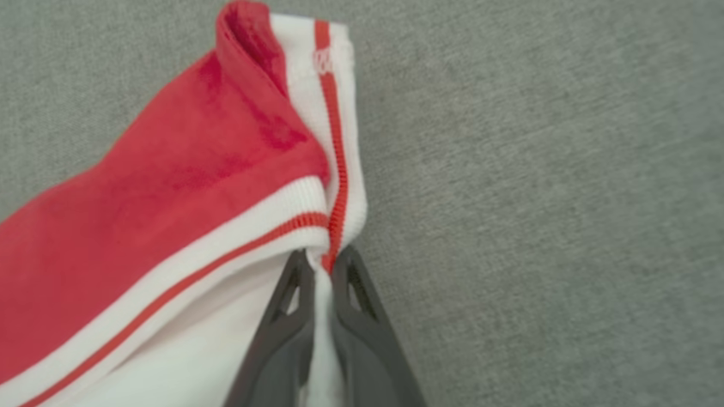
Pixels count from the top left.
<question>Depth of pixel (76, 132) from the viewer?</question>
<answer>0.133 meters</answer>
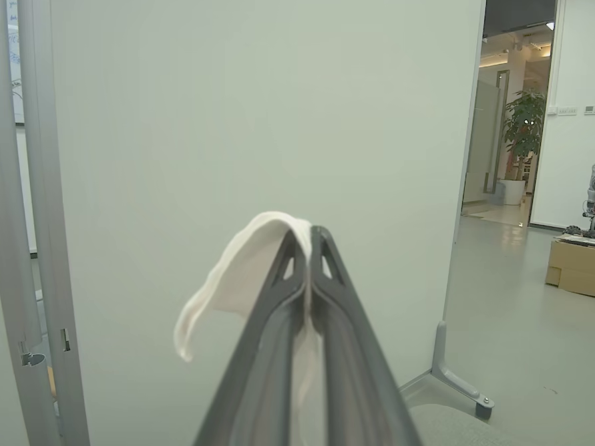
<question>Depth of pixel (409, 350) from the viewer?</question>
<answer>0.978 meters</answer>
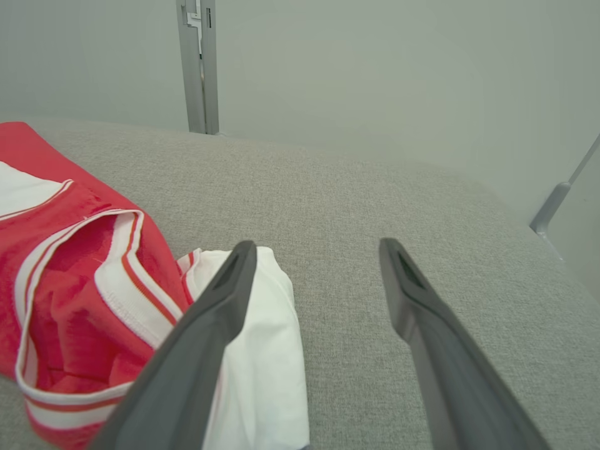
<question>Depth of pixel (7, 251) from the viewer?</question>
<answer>0.178 meters</answer>
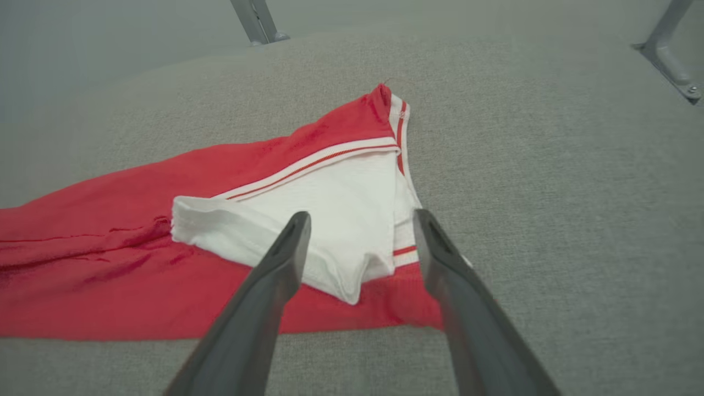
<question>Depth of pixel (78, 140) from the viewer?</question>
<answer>0.311 meters</answer>
